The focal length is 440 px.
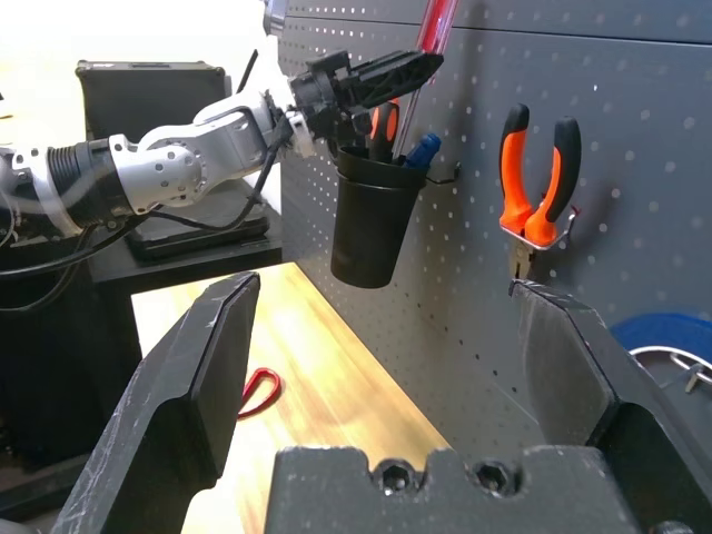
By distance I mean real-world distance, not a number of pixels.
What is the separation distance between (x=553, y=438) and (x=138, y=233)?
3.553 feet

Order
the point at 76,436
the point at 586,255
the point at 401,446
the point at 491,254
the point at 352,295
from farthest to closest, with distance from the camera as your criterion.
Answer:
the point at 76,436
the point at 352,295
the point at 401,446
the point at 491,254
the point at 586,255

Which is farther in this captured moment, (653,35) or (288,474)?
(653,35)

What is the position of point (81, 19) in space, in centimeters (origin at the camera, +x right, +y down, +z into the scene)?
(-88.2, -82.6, 145.9)

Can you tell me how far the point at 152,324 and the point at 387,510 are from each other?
0.68 meters

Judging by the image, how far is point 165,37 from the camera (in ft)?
5.10

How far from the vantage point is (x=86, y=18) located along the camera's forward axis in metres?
1.46

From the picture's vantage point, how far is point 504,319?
38.3 cm

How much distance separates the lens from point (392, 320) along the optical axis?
56.1 cm

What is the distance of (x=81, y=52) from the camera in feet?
4.92

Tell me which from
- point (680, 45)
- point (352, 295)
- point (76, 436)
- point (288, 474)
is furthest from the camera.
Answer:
point (76, 436)

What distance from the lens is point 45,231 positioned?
0.30 meters

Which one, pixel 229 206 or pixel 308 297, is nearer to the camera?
pixel 308 297

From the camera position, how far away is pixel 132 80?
138.9 centimetres

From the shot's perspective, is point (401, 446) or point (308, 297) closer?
point (401, 446)

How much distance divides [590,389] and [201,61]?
1.82 meters

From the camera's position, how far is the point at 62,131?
1.13 meters

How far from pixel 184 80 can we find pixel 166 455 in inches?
63.87

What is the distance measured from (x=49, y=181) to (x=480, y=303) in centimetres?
35.0

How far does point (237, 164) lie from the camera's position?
33.1 cm

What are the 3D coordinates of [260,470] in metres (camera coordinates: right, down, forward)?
(-0.090, 0.211, 0.458)

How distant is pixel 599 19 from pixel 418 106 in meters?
0.19

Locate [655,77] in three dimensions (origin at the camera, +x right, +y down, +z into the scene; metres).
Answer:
(0.172, -0.106, 0.242)
